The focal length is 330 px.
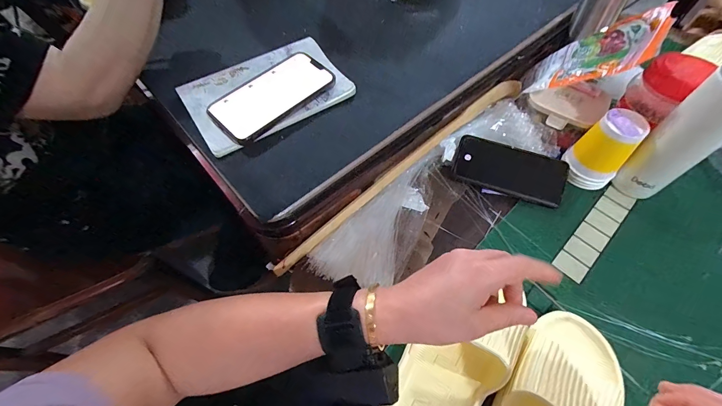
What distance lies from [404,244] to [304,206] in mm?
146

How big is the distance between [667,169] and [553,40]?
28.7 centimetres

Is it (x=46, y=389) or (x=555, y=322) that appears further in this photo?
(x=555, y=322)

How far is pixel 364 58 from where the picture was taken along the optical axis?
1.607 feet

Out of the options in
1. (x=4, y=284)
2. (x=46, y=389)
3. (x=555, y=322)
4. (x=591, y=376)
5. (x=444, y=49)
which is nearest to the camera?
(x=46, y=389)

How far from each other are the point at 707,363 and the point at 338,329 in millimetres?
432

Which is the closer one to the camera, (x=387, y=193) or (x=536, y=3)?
(x=387, y=193)

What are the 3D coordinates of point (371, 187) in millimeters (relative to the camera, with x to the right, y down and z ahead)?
(15, -22, 457)

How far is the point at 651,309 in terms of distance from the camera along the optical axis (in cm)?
40.6

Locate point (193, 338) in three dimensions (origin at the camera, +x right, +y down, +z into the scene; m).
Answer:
(-0.144, 0.116, 0.280)

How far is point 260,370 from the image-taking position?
0.297 metres

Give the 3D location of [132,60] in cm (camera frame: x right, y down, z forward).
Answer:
(-30.1, -18.8, 43.1)

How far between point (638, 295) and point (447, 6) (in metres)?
0.528

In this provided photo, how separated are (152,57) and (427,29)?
41.8 cm

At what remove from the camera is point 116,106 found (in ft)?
1.477

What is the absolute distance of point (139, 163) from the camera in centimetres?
63.5

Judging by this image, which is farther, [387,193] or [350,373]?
[387,193]

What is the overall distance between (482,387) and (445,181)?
277 millimetres

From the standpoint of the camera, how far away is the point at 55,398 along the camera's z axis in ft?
0.659

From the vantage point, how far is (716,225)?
1.495 feet

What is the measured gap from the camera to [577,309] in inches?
15.78

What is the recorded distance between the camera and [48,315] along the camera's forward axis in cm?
65.7

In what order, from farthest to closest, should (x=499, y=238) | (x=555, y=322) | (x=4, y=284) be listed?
(x=4, y=284)
(x=499, y=238)
(x=555, y=322)
